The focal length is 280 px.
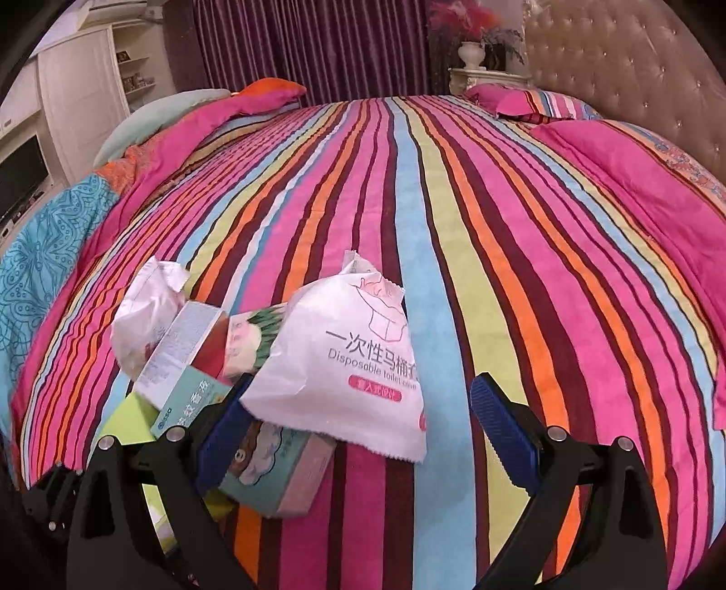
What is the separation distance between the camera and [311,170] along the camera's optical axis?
1.302 ft

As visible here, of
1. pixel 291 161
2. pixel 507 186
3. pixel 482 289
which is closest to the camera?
pixel 482 289

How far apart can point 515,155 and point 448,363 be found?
425 millimetres

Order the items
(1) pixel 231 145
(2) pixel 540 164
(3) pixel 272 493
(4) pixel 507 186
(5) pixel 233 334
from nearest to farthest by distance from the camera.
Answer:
(3) pixel 272 493 → (5) pixel 233 334 → (4) pixel 507 186 → (2) pixel 540 164 → (1) pixel 231 145

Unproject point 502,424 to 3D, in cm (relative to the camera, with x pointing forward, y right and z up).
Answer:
(8.0, 4.6, -4.2)

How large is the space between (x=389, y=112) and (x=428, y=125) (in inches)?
9.19

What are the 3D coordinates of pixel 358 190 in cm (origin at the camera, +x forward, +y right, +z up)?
(32.4, -1.1, 13.4)

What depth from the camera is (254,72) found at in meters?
1.815

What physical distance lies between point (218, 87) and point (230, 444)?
3.176m

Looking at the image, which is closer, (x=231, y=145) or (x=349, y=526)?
(x=349, y=526)

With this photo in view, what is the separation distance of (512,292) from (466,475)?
0.448 ft

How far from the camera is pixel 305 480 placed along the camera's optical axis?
0.101m

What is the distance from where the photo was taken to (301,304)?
0.119 m

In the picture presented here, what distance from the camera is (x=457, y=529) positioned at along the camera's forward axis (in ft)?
0.316

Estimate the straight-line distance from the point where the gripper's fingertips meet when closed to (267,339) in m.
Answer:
0.070

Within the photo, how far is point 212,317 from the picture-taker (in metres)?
0.171

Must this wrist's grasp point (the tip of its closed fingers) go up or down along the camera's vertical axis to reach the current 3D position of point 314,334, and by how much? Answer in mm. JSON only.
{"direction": "up", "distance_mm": 23}

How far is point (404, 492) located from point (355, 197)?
0.973 feet

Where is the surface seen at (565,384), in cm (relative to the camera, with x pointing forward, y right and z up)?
(13.6, 12.4, -5.3)

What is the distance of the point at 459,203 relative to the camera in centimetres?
28.3

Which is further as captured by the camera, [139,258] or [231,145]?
[231,145]

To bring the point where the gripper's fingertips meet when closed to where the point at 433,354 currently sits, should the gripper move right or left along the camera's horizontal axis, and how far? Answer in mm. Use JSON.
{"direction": "right", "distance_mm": 40}

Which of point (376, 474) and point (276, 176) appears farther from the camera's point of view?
point (276, 176)

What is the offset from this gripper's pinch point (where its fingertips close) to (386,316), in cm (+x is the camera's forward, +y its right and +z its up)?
(0.0, 0.8, 2.9)

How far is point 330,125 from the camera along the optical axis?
66.1 centimetres

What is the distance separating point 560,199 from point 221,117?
34.47 inches

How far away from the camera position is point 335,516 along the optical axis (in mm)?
109
